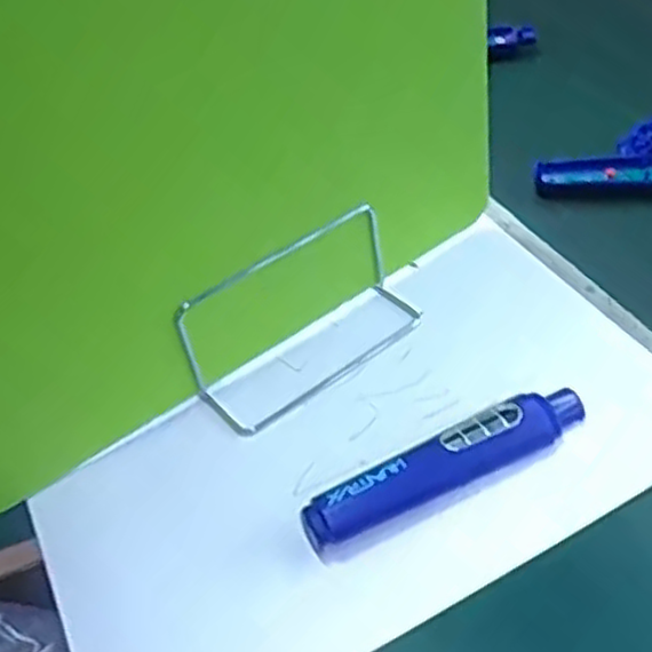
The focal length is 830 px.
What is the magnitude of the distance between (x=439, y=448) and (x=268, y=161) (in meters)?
0.267

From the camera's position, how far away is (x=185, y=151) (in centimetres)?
57.3

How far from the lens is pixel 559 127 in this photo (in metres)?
1.117

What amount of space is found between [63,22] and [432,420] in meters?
0.289

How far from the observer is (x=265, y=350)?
1.840 ft

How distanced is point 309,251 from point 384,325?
0.080 meters

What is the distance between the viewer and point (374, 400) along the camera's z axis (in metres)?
0.520

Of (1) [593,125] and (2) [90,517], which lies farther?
(1) [593,125]

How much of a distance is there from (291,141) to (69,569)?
0.323m

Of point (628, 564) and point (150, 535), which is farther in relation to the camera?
point (150, 535)

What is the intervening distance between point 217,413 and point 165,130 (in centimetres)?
18.1

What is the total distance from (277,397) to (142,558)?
0.421ft

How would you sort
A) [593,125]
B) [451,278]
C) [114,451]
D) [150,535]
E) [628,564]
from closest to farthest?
[628,564] → [150,535] → [114,451] → [451,278] → [593,125]

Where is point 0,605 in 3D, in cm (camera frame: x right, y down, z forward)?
(-32.1, 27.9, 86.9)

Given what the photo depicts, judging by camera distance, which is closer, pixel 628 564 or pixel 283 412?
pixel 628 564

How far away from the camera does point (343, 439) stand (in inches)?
19.79

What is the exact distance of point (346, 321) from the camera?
57.8 centimetres

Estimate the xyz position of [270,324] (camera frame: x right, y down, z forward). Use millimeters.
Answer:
(-35, -1, 550)

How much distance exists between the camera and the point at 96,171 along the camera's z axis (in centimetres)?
53.9

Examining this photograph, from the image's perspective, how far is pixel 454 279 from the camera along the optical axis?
1.928ft

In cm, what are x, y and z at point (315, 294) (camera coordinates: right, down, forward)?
(-0.6, -2.1, 55.7)

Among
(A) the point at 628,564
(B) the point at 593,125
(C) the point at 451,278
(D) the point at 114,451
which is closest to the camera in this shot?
(A) the point at 628,564

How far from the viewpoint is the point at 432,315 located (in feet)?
1.866
